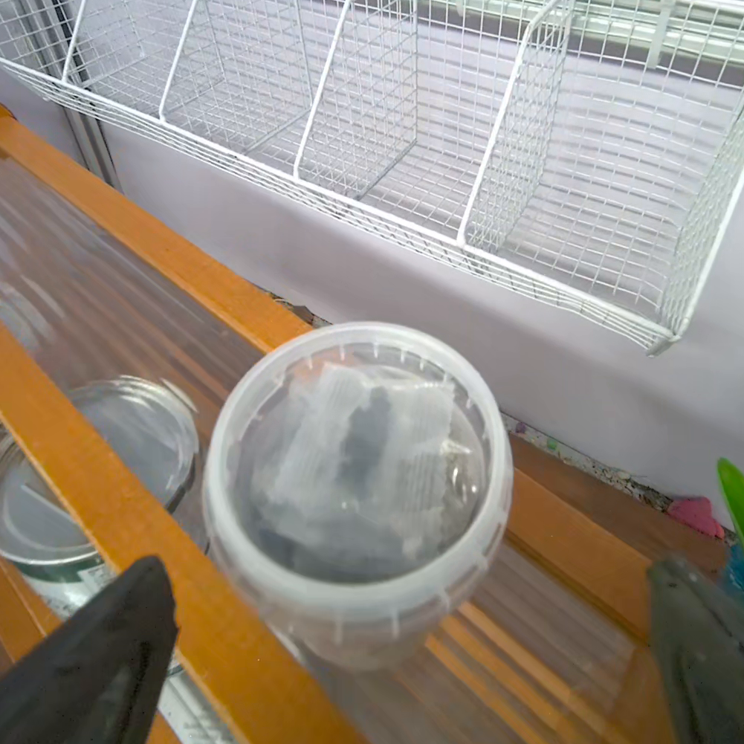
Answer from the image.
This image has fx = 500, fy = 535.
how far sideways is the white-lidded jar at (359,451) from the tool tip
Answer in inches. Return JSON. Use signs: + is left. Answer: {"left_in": 0.4}
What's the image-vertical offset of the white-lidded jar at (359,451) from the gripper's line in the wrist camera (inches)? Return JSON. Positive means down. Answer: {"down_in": -0.5}
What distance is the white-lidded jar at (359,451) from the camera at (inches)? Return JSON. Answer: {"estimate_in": 4.3}
